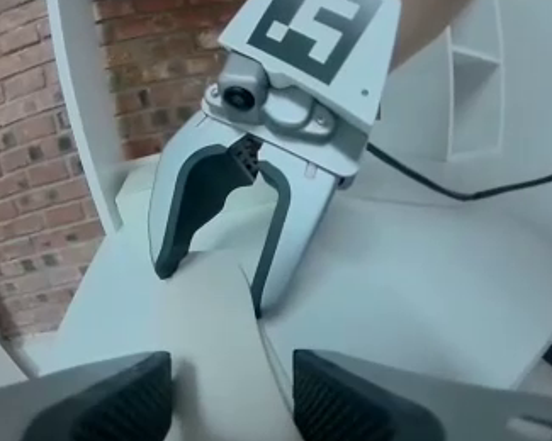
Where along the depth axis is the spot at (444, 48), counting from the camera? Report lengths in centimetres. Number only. 46.2
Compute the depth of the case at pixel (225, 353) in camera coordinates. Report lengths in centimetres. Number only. 12.3
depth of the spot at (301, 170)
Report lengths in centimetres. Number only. 15.1
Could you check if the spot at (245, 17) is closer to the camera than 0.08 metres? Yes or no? no
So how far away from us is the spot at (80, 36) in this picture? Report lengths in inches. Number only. 11.2
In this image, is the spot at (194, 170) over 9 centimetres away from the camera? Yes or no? yes
